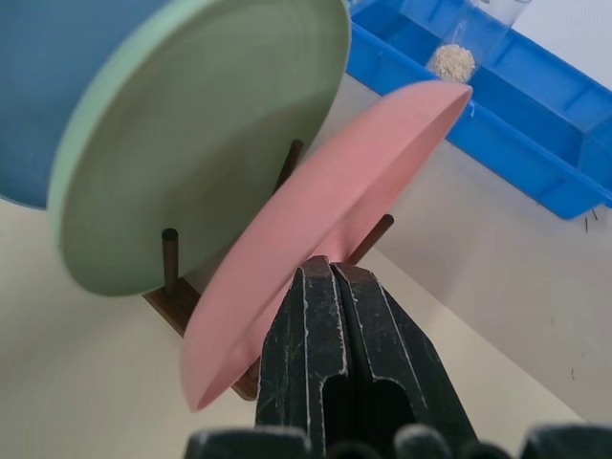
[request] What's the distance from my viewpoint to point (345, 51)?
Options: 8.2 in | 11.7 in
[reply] 8.2 in
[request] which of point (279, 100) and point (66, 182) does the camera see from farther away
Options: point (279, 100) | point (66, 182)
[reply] point (279, 100)
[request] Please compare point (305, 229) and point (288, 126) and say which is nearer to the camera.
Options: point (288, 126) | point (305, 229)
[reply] point (305, 229)
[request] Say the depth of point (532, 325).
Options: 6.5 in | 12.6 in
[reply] 12.6 in
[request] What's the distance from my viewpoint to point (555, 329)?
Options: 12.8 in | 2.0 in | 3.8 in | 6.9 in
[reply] 12.8 in
